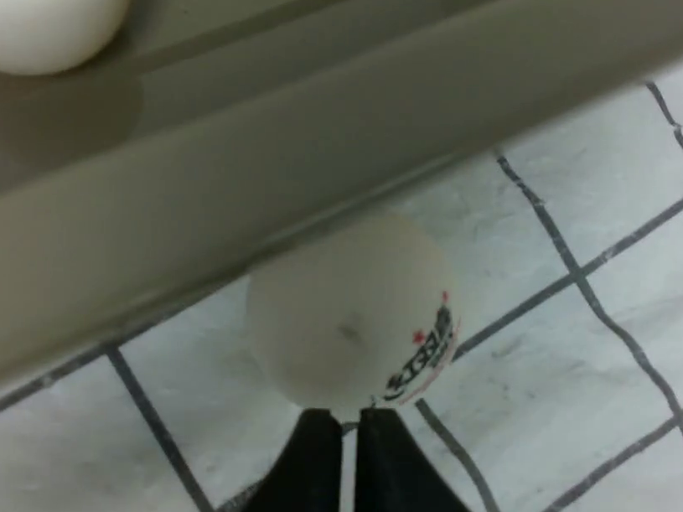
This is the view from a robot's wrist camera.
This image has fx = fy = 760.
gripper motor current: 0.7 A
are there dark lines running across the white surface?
Yes, dark lines cross the white surface.

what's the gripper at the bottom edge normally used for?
Grasping and holding objects.

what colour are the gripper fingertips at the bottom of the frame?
The gripper fingertips are black.

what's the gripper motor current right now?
The gripper motor current is 0.7 A.

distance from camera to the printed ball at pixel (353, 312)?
approx. 15 cm

